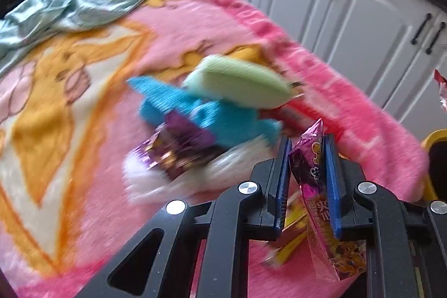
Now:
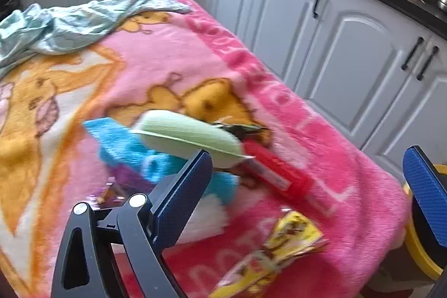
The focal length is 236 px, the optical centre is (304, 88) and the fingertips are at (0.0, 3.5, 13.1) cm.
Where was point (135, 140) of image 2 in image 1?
[180, 94]
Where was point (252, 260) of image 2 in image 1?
[298, 196]
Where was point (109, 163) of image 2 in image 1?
[151, 119]
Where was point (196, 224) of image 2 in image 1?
[245, 162]
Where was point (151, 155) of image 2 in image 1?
[198, 105]
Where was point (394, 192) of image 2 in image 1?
[414, 145]
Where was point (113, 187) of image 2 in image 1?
[160, 137]
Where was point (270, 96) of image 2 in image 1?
[296, 60]
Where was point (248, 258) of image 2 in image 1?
[294, 196]
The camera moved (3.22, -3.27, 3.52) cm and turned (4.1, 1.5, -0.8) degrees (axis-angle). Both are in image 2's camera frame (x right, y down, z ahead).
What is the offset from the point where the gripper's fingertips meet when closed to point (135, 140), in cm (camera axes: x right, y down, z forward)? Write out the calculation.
Same point in image 1: (180, 94)
Lens distortion: too large to triangulate
Depth ≈ 19.1 cm
Right of the camera ≈ -17.4 cm
Down from the camera ≈ 5.4 cm
Offset = (right, down, depth) - fingertips = (-17.4, 5.4, 19.1) - (0.0, 3.5, 13.1) = (-17.4, 1.9, 6.0) cm
Between the fingers? no
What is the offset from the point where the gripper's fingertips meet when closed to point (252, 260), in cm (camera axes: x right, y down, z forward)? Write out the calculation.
Same point in image 1: (298, 196)
Lens distortion: too large to triangulate
Depth ≈ 15.6 cm
Right of the camera ≈ -4.4 cm
Down from the camera ≈ 14.5 cm
Offset = (right, down, depth) - fingertips = (-4.4, 14.5, 15.6) - (0.0, 3.5, 13.1) = (-4.4, 11.0, 2.5) cm
Between the fingers? no
